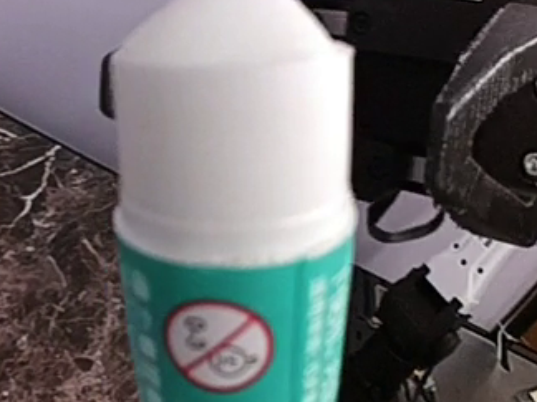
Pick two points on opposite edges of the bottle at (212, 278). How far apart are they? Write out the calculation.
Actual span ~ 2.1 cm
Edges: (122, 280), (349, 275)
Span in pixels = sqrt((349 - 122)**2 + (280 - 275)**2) = 227 px
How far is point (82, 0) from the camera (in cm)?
69.3
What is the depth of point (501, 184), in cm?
14.0
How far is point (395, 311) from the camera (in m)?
0.532
